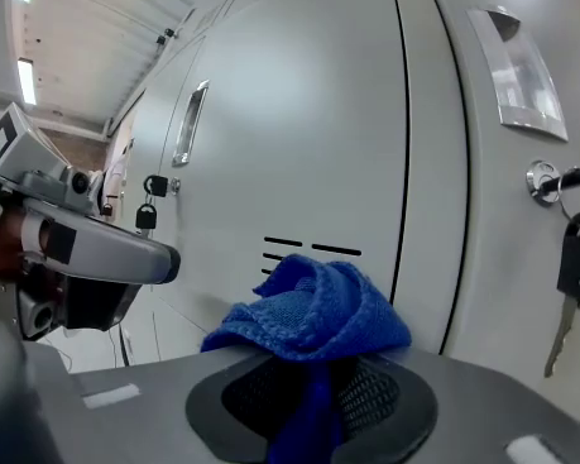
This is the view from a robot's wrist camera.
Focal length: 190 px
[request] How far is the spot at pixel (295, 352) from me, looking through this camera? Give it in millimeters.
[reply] 67 mm
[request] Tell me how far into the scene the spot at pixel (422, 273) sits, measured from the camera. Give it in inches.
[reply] 3.0 in
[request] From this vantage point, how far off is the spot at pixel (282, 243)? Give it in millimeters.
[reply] 122 mm
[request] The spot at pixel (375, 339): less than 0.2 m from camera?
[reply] yes
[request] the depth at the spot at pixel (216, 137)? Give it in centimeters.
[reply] 16.9 cm
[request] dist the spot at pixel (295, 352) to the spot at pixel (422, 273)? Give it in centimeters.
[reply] 6.8 cm
